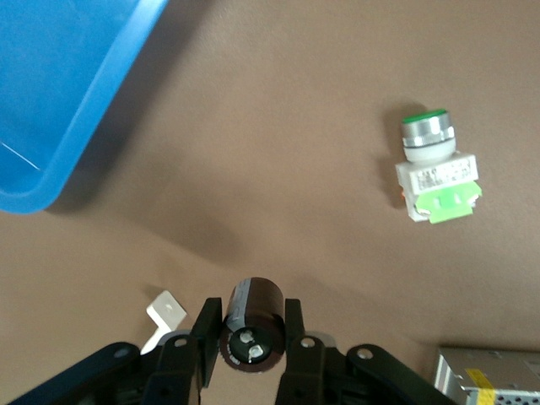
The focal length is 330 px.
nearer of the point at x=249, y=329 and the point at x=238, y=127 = The point at x=249, y=329
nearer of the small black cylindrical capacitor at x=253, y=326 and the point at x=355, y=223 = The small black cylindrical capacitor at x=253, y=326
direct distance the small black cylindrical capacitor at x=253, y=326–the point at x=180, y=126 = 13.9 centimeters
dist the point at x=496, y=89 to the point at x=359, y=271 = 14.5 centimeters
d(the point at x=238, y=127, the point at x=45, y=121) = 13.2 centimeters
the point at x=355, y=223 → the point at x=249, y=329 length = 11.6 centimeters
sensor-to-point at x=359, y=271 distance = 23.7 centimeters
